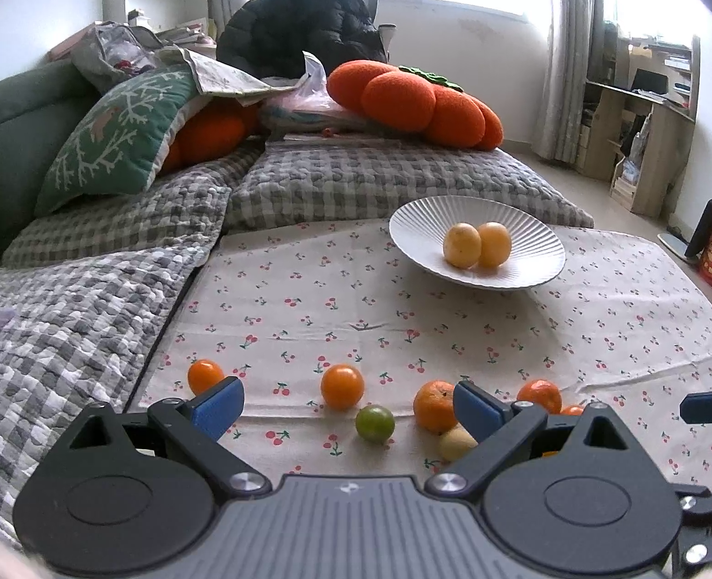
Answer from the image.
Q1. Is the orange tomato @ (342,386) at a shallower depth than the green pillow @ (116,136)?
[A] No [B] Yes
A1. B

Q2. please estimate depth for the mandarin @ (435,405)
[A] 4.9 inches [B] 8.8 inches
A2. B

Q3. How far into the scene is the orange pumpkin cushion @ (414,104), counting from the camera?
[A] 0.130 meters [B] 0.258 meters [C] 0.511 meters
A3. C

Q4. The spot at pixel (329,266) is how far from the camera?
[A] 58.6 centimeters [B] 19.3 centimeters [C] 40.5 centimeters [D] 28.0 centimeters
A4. C

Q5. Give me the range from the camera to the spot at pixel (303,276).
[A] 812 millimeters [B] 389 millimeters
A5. B

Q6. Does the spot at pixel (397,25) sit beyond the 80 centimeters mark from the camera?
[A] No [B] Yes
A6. B

